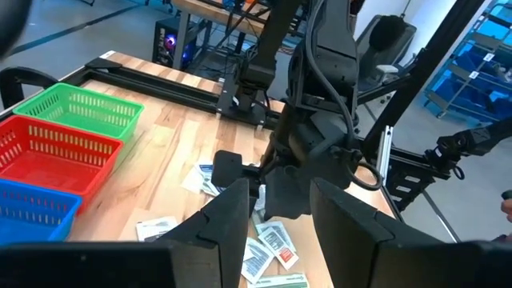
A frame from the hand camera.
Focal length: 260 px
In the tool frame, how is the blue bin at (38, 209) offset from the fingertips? 26.9 cm left, 11.7 cm down and 16.0 cm forward
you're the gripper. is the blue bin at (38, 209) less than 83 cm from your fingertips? yes
